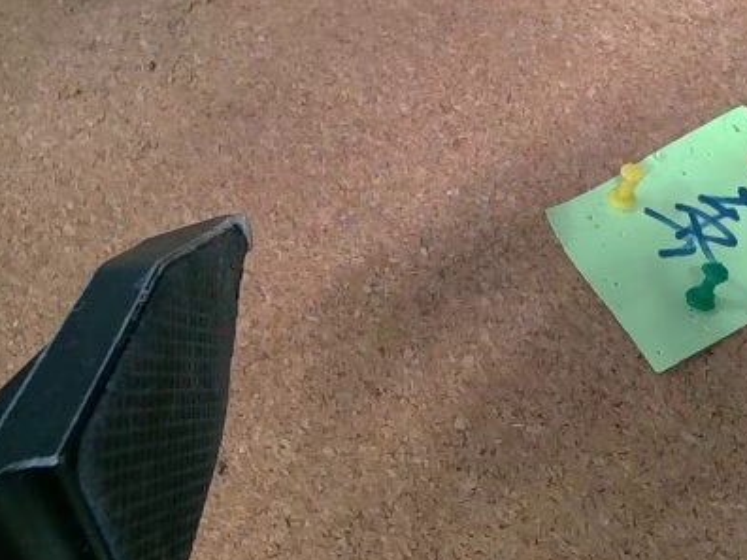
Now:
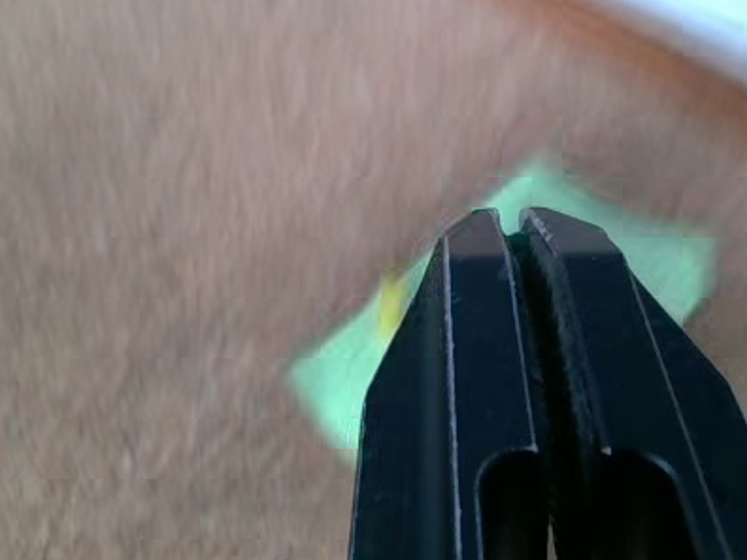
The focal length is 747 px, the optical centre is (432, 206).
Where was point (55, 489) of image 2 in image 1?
[374, 262]
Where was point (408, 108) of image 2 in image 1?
[643, 49]
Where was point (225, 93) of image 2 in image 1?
[498, 15]
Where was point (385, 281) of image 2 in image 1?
[618, 169]
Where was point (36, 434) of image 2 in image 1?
[360, 226]
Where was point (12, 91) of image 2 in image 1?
out of view
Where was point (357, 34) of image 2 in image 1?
out of view
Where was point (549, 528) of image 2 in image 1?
on the gripper
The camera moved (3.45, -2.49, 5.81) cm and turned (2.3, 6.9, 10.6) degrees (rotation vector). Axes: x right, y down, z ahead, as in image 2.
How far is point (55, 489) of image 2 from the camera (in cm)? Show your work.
In image 1: (374, 262)
Lens distortion: small
Without the rotation = (374, 262) rotated by (-2.3, -6.9, -10.6) degrees = (297, 312)
Shift in x = 297 - 55 = 242 px
Pixels from centre = 297 - 432 = -135 px
Depth = (focal length * move right - pixels from centre * move ahead) / shift = (747 * 3.45 - (-135) * 5.81) / 242 = (2577.15 - (-784.35)) / 242 = 3361.5 / 242 = 13.9 cm
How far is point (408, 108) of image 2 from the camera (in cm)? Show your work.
In image 1: (643, 49)
Lens distortion: small
Without the rotation = (643, 49) rotated by (-2.3, -6.9, -10.6) degrees = (519, 57)
Shift in x = 519 - 408 = 111 px
Pixels from centre = 519 - 432 = 87 px
Depth = (focal length * move right - pixels from centre * move ahead) / shift = (747 * 3.45 - 87 * 5.81) / 111 = (2577.15 - 505.47) / 111 = 2071.68 / 111 = 18.7 cm
